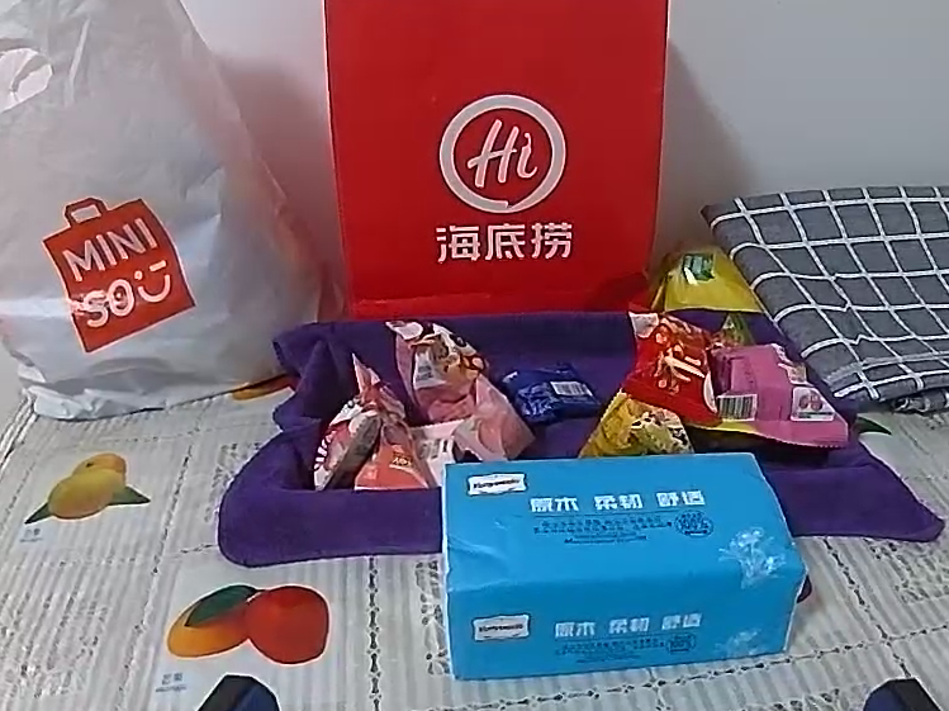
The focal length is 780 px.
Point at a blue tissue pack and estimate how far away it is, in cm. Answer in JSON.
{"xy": [608, 562], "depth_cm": 31.7}
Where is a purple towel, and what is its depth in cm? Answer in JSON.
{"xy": [834, 492], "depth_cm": 41.1}
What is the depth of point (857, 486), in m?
0.41
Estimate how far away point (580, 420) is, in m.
0.50
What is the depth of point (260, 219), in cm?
47.2
